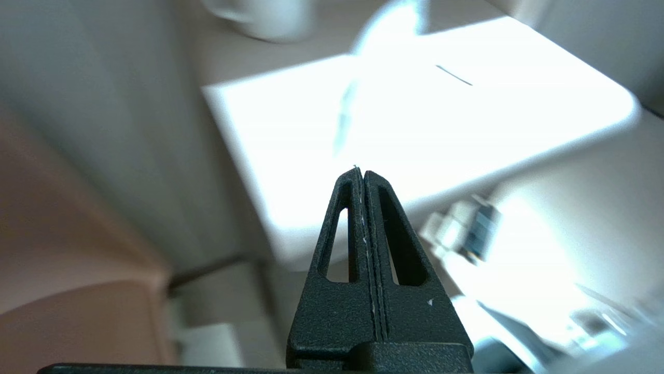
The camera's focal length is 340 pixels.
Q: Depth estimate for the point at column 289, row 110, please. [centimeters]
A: About 34.5 centimeters.
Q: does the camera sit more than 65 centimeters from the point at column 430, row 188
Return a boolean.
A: False
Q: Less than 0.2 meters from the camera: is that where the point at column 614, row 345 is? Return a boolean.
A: False
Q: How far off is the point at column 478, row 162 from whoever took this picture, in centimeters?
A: About 33.1 centimeters.
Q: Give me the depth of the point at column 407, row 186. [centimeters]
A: About 30.6 centimeters.
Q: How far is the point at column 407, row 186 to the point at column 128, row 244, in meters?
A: About 0.476 meters.
